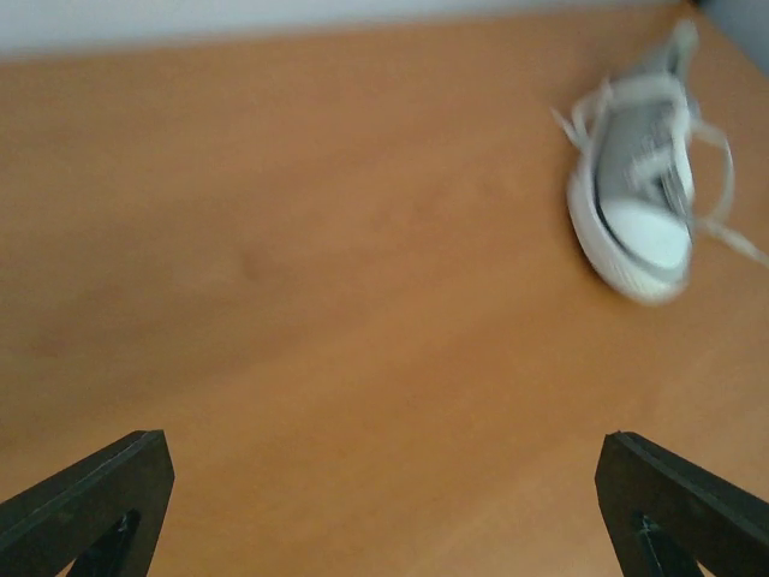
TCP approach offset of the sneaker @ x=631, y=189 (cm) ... 26.8
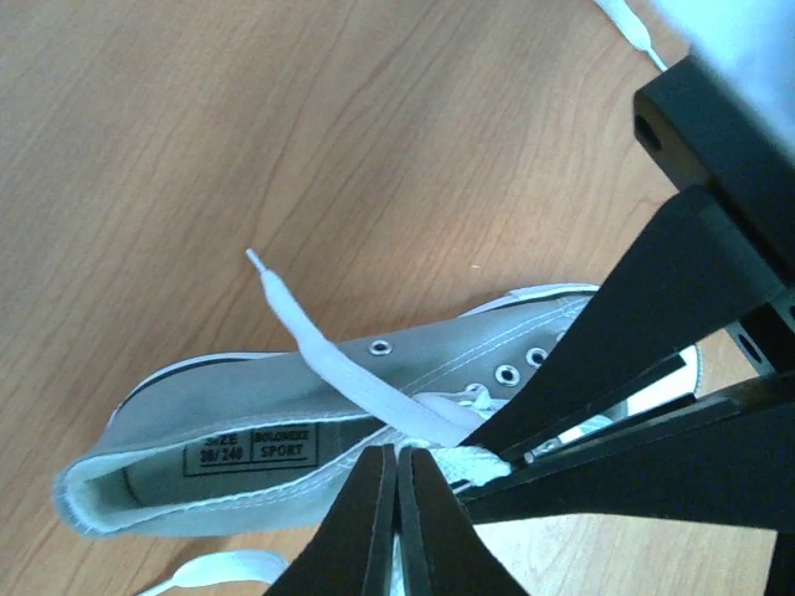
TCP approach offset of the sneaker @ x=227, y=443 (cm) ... 6.9
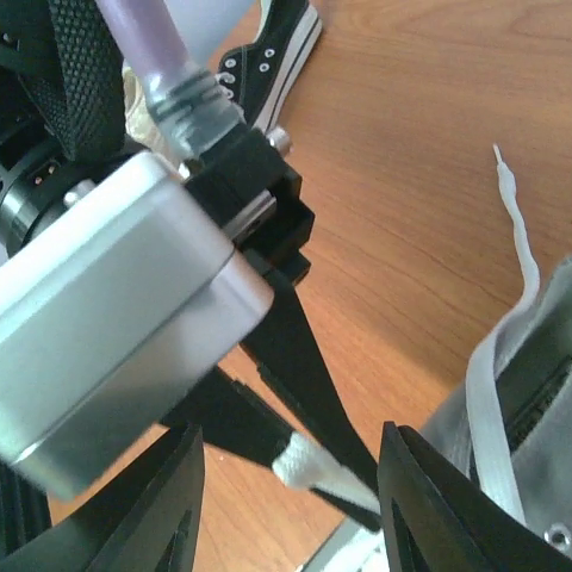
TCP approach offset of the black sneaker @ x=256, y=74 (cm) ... 40.2
